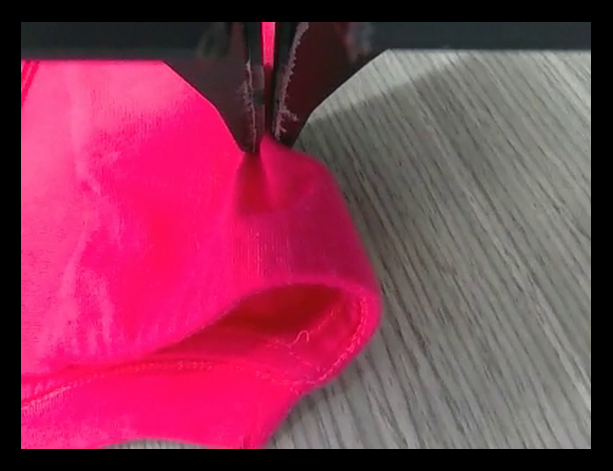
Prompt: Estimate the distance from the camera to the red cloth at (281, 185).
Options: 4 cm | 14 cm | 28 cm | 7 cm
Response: 14 cm

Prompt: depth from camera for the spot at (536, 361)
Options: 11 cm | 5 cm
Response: 11 cm

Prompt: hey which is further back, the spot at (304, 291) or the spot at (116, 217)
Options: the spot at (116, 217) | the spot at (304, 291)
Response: the spot at (116, 217)

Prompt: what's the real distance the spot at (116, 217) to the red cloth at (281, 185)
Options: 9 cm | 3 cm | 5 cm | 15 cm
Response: 5 cm

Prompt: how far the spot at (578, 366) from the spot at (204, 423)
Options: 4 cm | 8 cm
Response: 8 cm

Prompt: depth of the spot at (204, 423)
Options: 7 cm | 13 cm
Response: 13 cm

